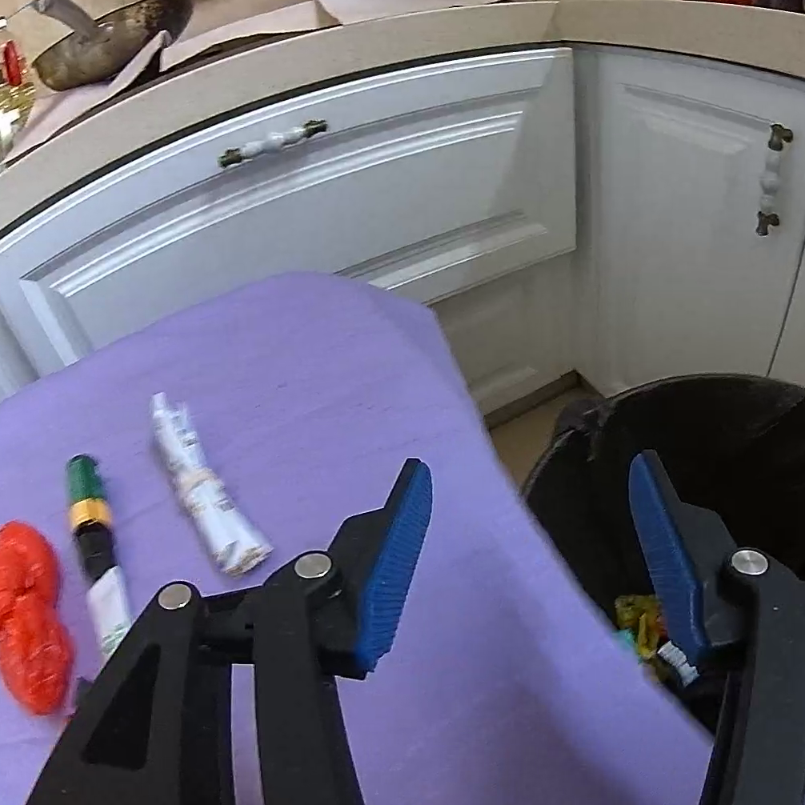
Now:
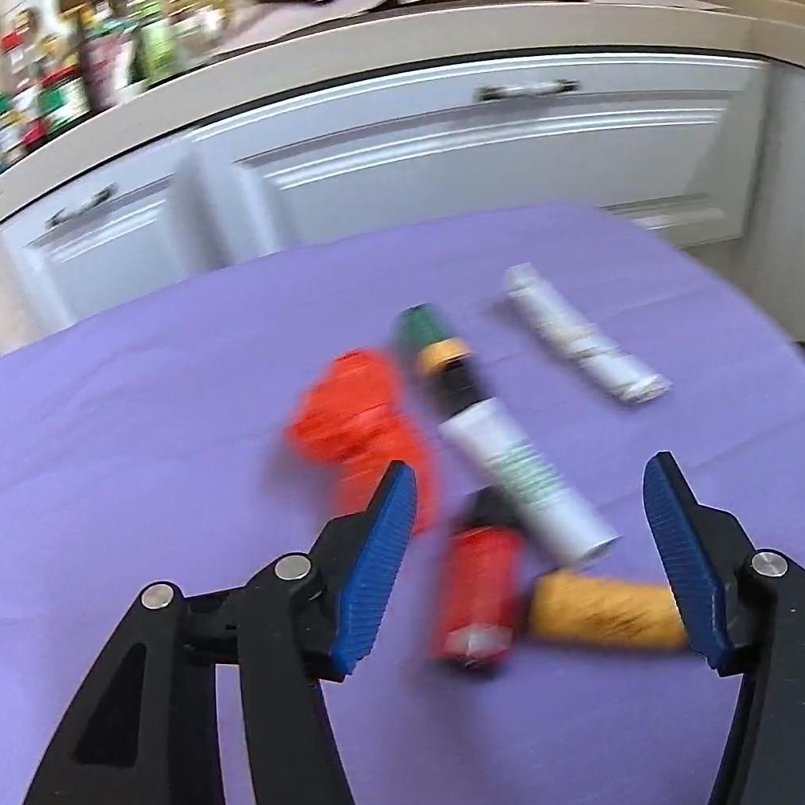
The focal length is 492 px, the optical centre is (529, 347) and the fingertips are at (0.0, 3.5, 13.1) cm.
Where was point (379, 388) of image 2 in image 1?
[10, 568]
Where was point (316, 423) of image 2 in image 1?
out of view
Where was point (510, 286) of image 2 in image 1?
[153, 421]
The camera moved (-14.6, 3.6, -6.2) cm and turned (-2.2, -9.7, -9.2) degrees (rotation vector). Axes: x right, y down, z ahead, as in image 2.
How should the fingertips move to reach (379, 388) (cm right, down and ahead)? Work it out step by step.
Same point in image 1: (10, 568)
Lens distortion: too large to triangulate
Estimated depth ≈ 19.8 cm
Right of the camera ≈ -6.2 cm
Down from the camera ≈ 1.7 cm
From the fingertips = (right, down, depth) - fingertips = (-6.2, 1.7, 19.8) - (0.0, 3.5, 13.1) = (-6.2, -1.8, 6.7) cm
Is that point where the fingertips would close? no
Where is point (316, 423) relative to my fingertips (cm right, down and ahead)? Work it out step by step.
Same point in image 1: out of view, so can't triangulate
Estimated depth ≈ 18.2 cm
Right of the camera ≈ -8.5 cm
Down from the camera ≈ 3.0 cm
From the fingertips = (right, down, depth) - fingertips = (-8.5, 3.0, 18.2) - (0.0, 3.5, 13.1) = (-8.5, -0.5, 5.1) cm
Is that point where the fingertips would close? no
